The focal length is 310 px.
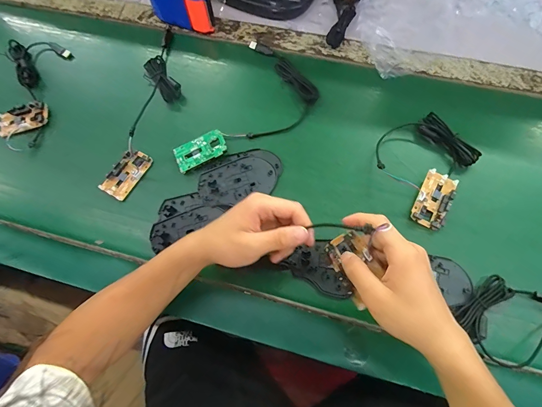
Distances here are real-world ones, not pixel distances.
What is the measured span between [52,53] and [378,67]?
1.972 feet

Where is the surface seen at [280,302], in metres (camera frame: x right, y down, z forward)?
(0.014, 0.133, 0.417)

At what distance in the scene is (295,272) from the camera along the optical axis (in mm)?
415

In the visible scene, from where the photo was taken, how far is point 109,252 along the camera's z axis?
0.467m

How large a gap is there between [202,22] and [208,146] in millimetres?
256

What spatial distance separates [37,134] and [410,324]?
2.097 ft

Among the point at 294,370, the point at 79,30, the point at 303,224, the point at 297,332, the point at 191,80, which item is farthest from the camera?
the point at 294,370

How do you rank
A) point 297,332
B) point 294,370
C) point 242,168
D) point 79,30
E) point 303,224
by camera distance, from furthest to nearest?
point 294,370 > point 79,30 > point 242,168 > point 297,332 > point 303,224

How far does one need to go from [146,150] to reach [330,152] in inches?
11.68

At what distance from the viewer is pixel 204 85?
0.555 m

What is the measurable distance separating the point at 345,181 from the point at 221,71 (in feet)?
0.968

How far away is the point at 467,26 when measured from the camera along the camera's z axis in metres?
0.535

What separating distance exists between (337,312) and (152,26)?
0.600m

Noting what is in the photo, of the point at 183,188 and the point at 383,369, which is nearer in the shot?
the point at 383,369

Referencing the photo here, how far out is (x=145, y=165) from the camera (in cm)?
50.0

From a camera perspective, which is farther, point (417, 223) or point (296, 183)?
point (296, 183)

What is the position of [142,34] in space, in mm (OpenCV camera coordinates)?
(-237, -312, 599)

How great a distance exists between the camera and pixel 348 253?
0.332 m

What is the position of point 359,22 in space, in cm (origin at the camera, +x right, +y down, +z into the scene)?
(15.7, -31.6, 53.9)

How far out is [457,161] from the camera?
447 millimetres

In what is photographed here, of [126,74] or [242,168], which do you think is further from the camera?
[126,74]

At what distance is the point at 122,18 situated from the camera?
2.085ft

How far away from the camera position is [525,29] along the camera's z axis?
526 mm
